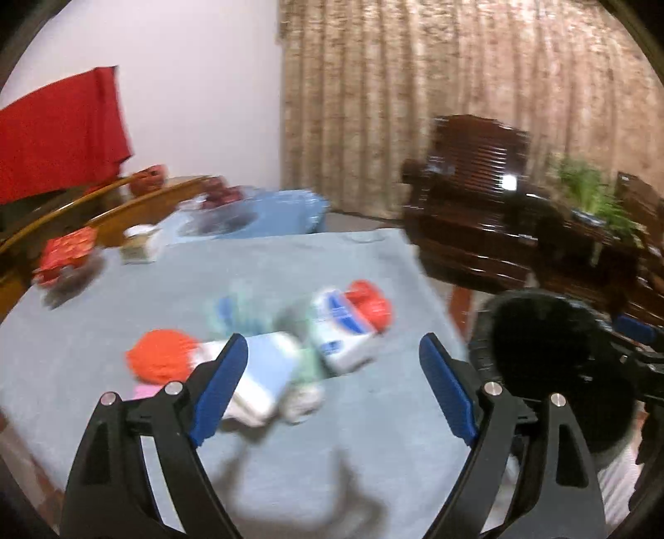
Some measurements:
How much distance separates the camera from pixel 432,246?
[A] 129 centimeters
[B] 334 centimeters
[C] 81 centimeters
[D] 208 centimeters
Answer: A
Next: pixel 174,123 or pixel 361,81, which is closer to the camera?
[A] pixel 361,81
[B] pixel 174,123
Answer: B
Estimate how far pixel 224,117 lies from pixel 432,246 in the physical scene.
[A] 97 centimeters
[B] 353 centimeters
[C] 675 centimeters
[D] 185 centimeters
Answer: D
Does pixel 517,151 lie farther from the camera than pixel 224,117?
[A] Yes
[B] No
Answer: B
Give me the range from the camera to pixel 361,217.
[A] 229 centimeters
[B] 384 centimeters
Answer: A
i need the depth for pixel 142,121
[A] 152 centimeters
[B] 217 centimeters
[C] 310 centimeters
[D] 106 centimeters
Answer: D
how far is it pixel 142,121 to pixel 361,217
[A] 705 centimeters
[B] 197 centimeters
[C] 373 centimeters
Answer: B
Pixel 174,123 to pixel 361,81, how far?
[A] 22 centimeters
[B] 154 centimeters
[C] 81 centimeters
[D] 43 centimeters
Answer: B
